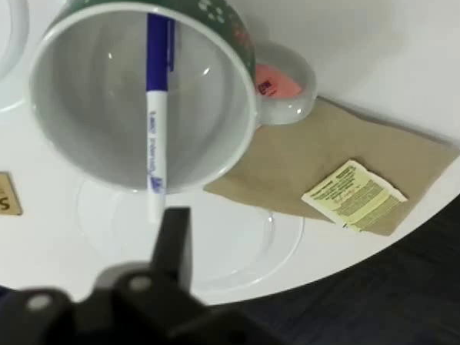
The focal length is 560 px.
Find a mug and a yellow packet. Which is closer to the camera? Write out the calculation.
Mug: pixel (86, 95), depth ≈ 34.5 cm
Yellow packet: pixel (352, 196), depth ≈ 44.3 cm
Comparison: 34.5 < 44.3
Answer: mug
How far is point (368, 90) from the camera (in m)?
0.387
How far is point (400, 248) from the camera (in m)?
1.587
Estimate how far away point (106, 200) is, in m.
0.458
